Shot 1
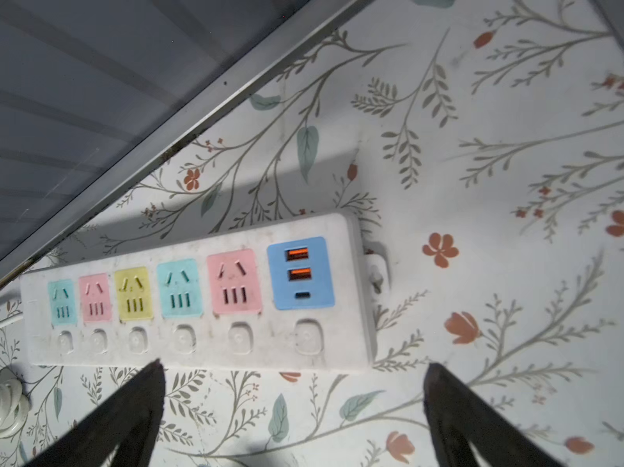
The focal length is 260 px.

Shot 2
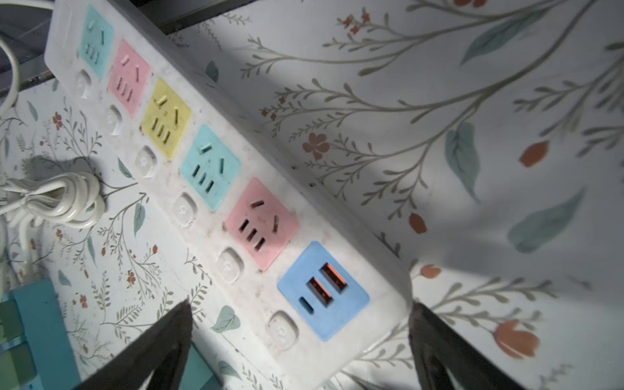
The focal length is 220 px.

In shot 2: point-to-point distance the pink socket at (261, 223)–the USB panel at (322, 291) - 4.1 cm
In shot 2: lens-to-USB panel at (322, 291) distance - 9.8 cm
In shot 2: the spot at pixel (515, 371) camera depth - 9.8 cm
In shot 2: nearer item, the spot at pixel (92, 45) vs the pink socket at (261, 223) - the pink socket at (261, 223)
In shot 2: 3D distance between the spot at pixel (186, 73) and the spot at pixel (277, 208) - 9.0 cm
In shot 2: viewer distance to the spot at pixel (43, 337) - 28.7 cm
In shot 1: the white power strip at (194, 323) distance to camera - 16.0 cm
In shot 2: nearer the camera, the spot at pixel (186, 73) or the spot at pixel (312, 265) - the spot at pixel (312, 265)
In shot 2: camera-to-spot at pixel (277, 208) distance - 10.3 cm
